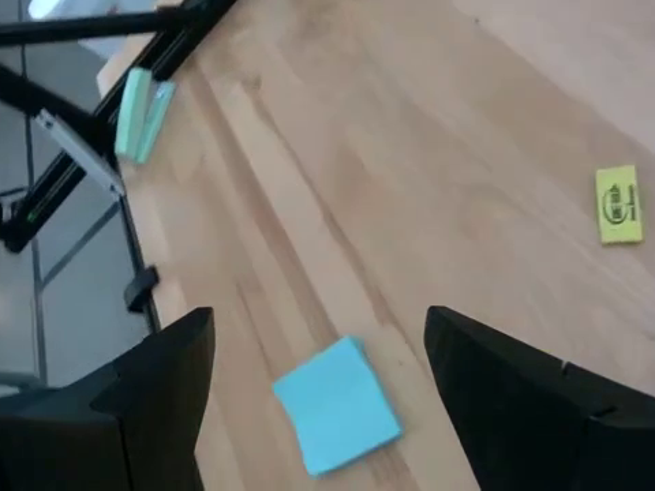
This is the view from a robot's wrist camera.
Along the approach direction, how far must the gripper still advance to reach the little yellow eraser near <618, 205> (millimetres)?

About 158 millimetres

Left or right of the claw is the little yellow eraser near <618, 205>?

Right

